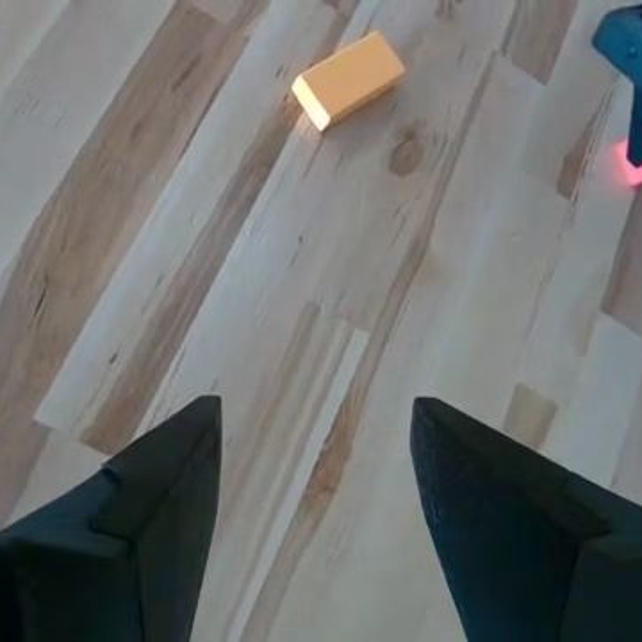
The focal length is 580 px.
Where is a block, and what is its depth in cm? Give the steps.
Position in the image: (359, 72)
Endpoints: (333, 55), (364, 103)
Size in pixels = sqrt((364 - 333)**2 + (103 - 55)**2) = 57 px
Physical size ~ 3.1 cm
Distance from the camera = focal length * physical size / size in pixels = 580 * 3.1 / 57 = 31.5 cm
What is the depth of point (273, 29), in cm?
31.9
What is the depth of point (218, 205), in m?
0.296
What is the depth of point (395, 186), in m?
0.326
